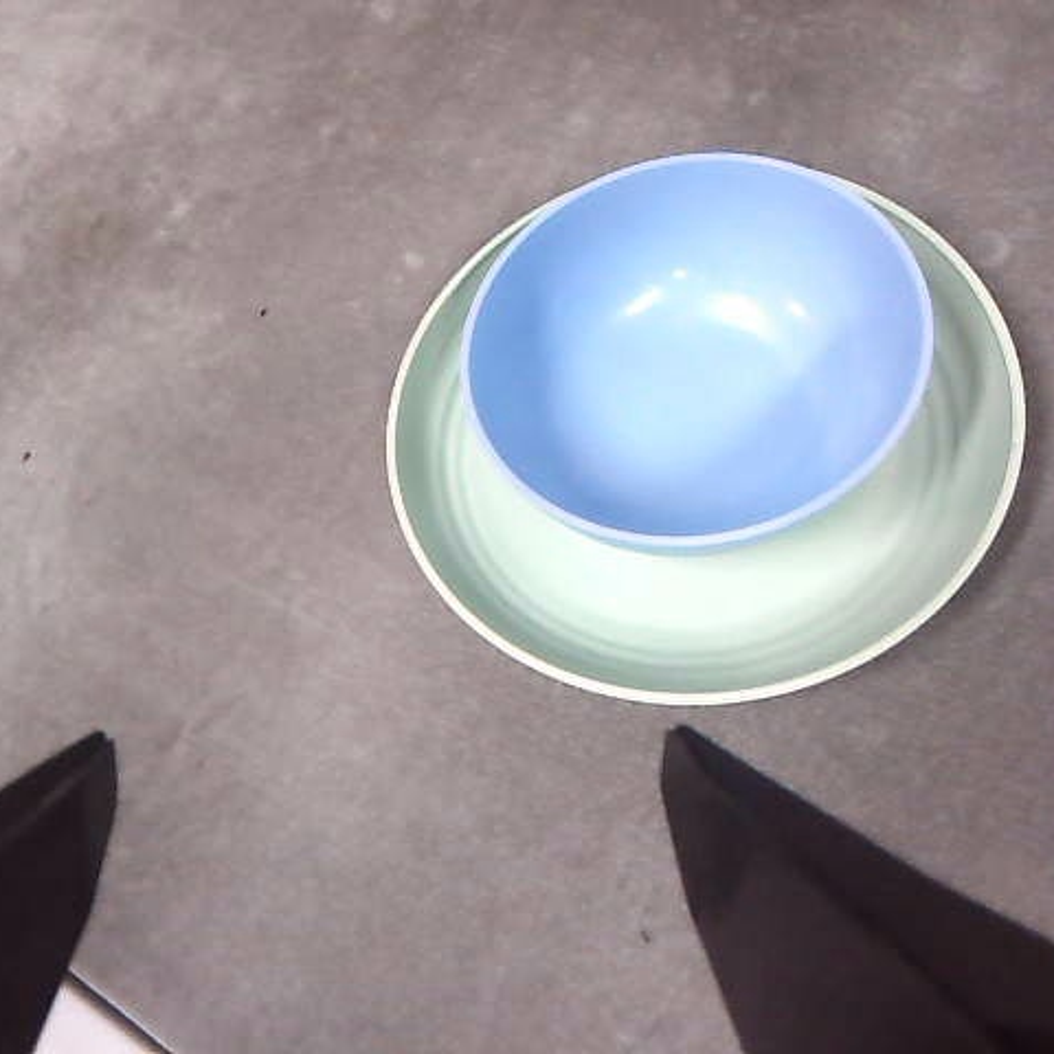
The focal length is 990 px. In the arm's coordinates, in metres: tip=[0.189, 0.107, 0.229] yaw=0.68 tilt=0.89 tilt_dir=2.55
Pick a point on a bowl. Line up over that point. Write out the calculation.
Bowl: pixel (694, 339)
Going straight down, the gripper lands at: (618, 920)
Offset right in the picture ~ 0.048 m
Offset up in the picture ~ 0.196 m
Picture right, in the arm's axes = (cos(yaw), sin(yaw)) = (cos(0.68), sin(0.68)) = (0.778, 0.629)
Picture up, in the arm's axes = (-sin(yaw), cos(yaw)) = (-0.629, 0.778)
Move = offset right * picture right + offset up * picture up = 0.048 * (0.778, 0.629) + 0.196 * (-0.629, 0.778) = (-0.086, 0.183) m
Goal = tip + move = (0.189, 0.107) + (-0.086, 0.183) = (0.103, 0.290) m
Distance to move = sqrt((-0.086)**2 + 0.183**2) = 0.202 m
Lined up before the move (within 0.02 m)? 0.202 >= 0.02, so no
